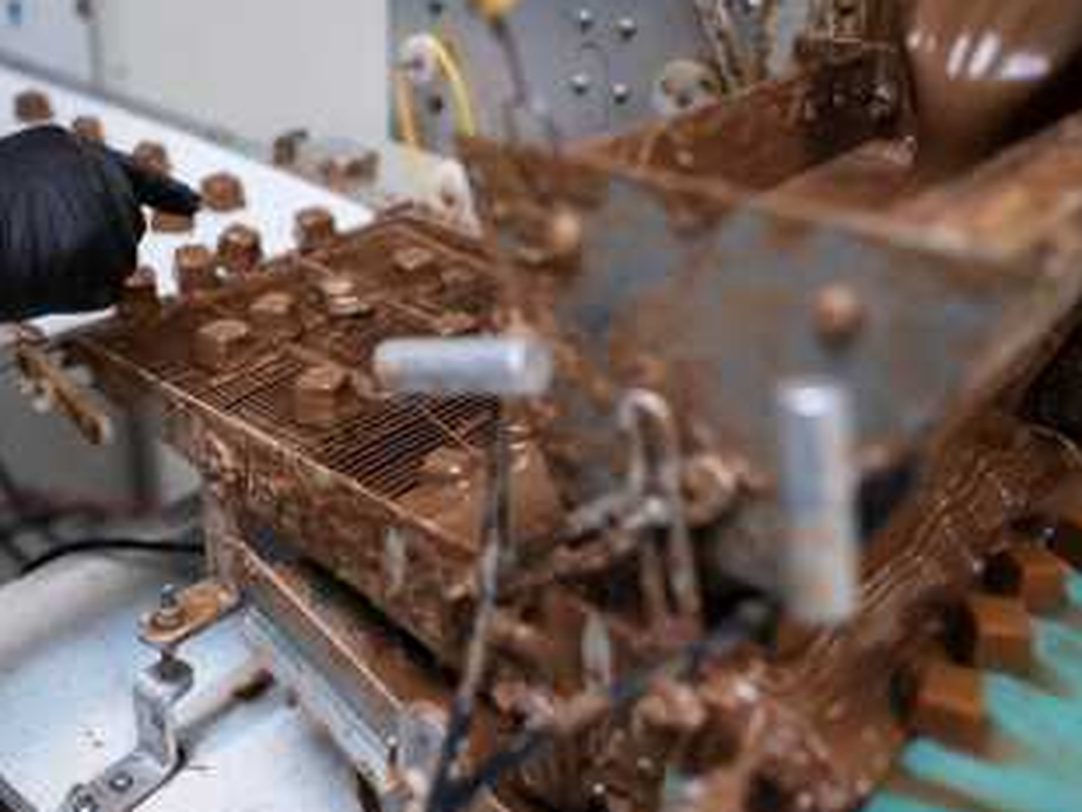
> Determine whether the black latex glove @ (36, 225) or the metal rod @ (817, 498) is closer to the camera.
The metal rod
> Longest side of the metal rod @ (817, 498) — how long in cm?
8cm
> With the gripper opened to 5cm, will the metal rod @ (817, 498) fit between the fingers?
Yes
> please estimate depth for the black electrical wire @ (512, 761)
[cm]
64cm
